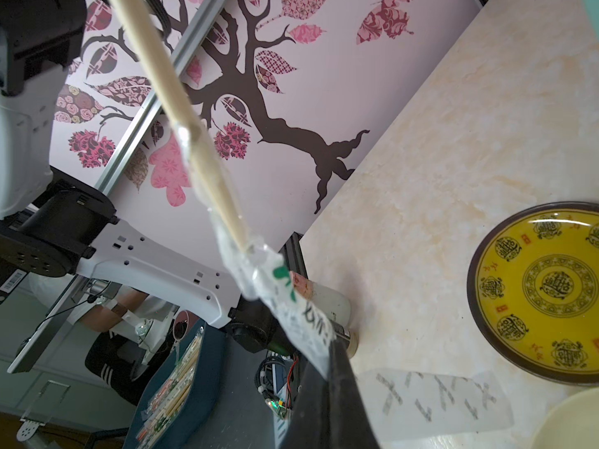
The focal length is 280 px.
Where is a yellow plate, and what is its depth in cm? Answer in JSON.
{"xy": [582, 293], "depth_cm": 23.1}
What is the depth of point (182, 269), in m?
0.380
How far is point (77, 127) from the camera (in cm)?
57.7
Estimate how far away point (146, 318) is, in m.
1.209
